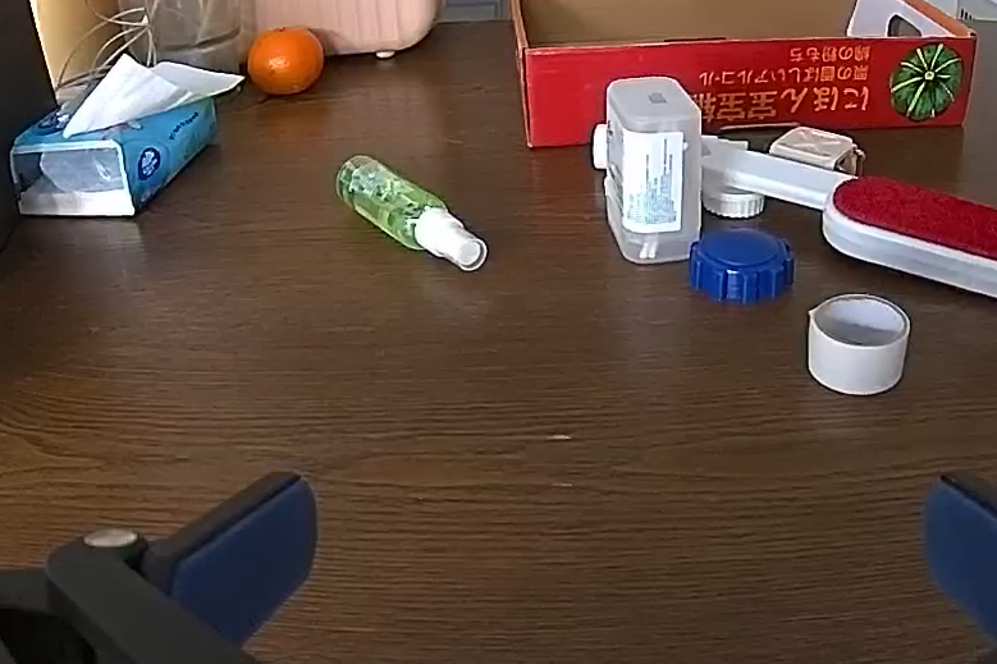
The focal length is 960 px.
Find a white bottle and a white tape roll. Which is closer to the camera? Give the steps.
White bottle: pixel (653, 123), depth ≈ 48.1 cm
White tape roll: pixel (859, 337), depth ≈ 43.2 cm
Depths: 43.2 < 48.1
Answer: white tape roll
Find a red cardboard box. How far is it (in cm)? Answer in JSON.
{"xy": [767, 47], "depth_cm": 63.7}
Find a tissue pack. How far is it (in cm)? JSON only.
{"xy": [91, 174], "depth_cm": 55.8}
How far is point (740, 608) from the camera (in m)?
0.306
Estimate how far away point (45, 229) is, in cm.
56.0
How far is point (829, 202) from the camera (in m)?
0.507
